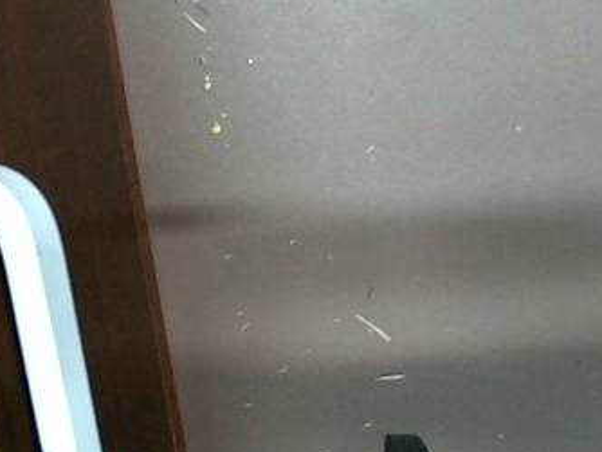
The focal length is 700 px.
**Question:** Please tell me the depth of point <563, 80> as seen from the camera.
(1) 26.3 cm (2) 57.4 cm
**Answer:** (1) 26.3 cm

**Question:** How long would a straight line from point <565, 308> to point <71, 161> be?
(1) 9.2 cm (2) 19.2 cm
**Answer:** (2) 19.2 cm

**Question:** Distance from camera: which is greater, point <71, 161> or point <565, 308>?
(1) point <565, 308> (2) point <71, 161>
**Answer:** (1) point <565, 308>

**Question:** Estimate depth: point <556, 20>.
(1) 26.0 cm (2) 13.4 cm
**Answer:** (1) 26.0 cm

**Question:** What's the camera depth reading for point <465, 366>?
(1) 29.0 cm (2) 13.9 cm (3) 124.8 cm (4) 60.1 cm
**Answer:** (1) 29.0 cm

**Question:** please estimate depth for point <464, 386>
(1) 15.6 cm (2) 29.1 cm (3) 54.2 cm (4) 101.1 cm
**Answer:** (2) 29.1 cm

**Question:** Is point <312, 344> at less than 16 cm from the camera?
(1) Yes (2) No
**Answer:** (2) No

